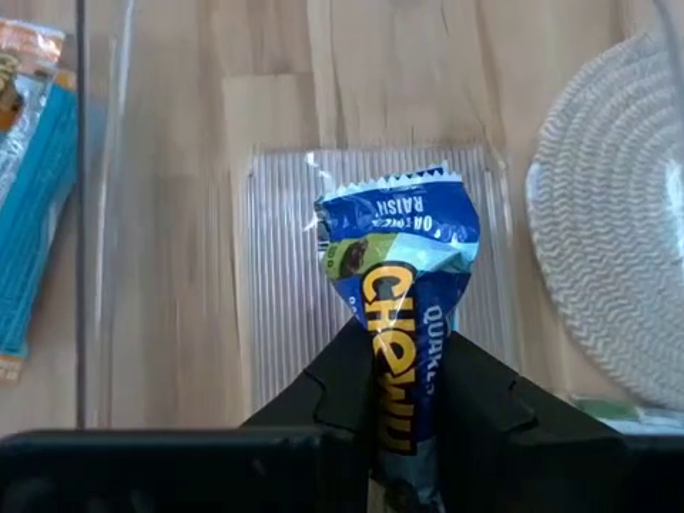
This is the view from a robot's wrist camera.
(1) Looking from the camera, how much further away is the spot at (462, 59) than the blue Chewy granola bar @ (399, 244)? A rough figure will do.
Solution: Approx. 161 mm
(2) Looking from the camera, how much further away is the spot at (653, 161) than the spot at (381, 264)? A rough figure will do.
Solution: Approx. 156 mm
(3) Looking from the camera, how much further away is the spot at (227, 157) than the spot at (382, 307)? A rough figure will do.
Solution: Approx. 144 mm
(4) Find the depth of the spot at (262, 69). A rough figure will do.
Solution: Approx. 247 mm
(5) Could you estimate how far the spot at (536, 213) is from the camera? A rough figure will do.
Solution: Approx. 240 mm
